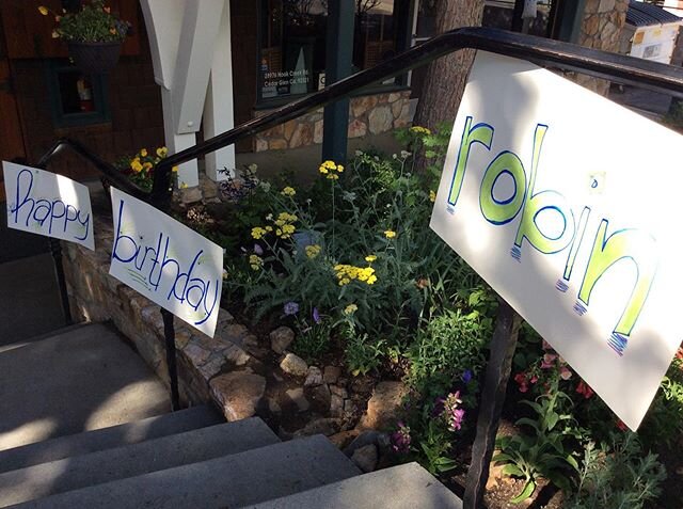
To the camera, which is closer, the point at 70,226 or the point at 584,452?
the point at 584,452

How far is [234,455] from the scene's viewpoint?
196 cm

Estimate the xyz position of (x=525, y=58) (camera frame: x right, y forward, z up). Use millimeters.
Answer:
(333, 1124, 355)

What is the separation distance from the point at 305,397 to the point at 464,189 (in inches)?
56.2

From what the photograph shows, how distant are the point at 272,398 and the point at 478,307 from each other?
92 centimetres

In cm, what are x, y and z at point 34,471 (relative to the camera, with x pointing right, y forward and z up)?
(-104, 212, -74)

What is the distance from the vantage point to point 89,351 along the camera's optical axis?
134 inches

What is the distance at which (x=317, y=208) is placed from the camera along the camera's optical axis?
3.96 m

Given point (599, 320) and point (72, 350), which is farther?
point (72, 350)

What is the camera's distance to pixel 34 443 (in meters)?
2.57

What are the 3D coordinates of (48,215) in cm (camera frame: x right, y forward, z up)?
(-146, 310, 20)

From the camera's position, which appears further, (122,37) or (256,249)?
(122,37)

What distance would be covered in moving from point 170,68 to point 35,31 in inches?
55.7

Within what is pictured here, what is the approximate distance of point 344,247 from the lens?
3.25 meters

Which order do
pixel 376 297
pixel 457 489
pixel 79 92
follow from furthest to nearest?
1. pixel 79 92
2. pixel 376 297
3. pixel 457 489

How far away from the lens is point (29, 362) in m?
3.33

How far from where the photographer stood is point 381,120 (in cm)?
723

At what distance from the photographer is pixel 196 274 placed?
2158mm

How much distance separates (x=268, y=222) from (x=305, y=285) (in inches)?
41.0

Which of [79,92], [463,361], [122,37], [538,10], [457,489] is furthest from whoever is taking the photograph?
[538,10]

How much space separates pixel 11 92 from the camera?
4.92 m

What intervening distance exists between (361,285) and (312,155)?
389 centimetres

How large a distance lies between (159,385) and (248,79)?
150 inches
